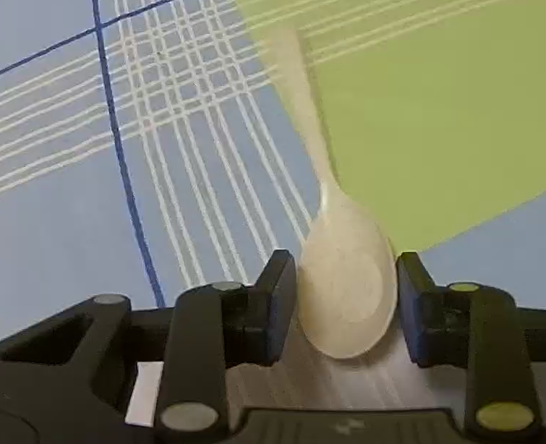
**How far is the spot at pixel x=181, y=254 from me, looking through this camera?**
19.8 cm

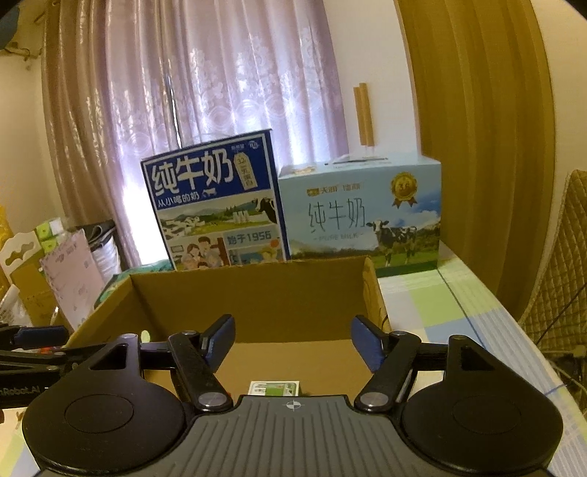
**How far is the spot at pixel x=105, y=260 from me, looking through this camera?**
121.0 cm

